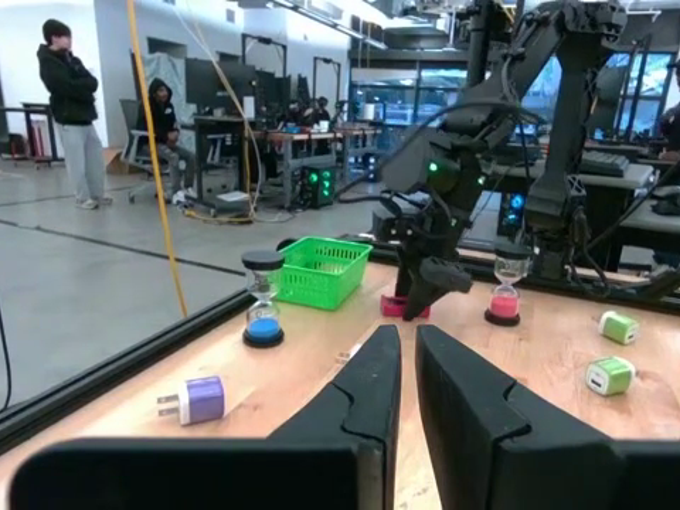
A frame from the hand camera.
The spot at pixel (499, 87) vs the spot at pixel (391, 354), which is nearer the lens?
Answer:
the spot at pixel (391, 354)
Any idea how far the spot at pixel (333, 346) is from the spot at pixel (118, 218)?
Answer:
417.0cm
In the actual world, the spot at pixel (116, 132) is how far from the spot at pixel (391, 354)?
Answer:
582.8cm
Estimate the distance from the camera to the spot at pixel (116, 132).
Answer:
518.1cm
Could you estimate how much farther the spot at pixel (211, 131) is from the camera than the spot at pixel (410, 301)?
Answer:
361.8cm
How much distance separates the camera from the spot at pixel (118, 218)?
Answer:
416.8cm
